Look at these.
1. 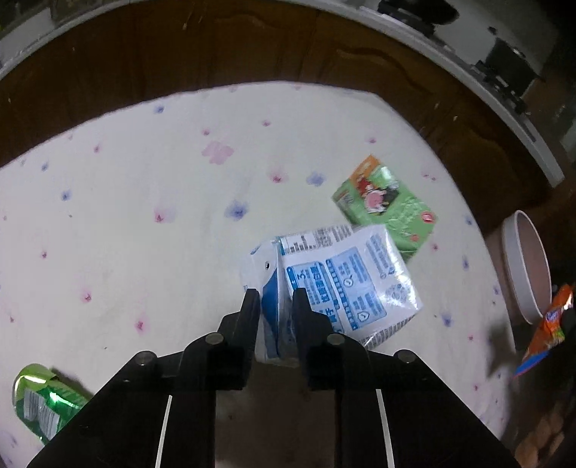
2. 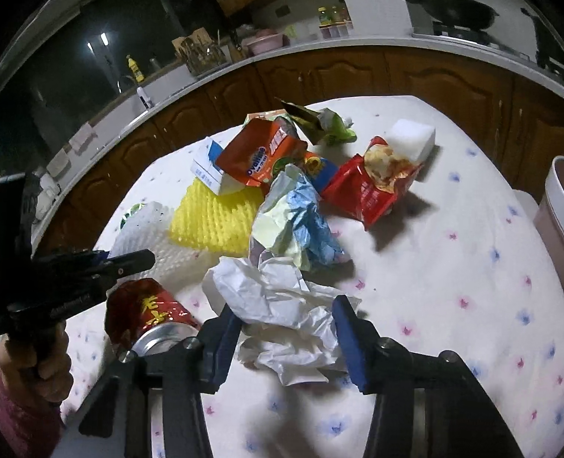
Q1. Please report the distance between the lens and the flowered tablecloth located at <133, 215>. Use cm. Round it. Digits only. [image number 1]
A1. 15

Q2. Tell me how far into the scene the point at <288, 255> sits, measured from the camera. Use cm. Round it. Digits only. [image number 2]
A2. 13

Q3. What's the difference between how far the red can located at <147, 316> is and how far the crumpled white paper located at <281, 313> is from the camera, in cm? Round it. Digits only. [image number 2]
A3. 5

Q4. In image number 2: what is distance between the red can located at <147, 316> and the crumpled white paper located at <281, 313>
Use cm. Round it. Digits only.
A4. 12

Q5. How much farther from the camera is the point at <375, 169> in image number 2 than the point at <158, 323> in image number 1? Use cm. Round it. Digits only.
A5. 3

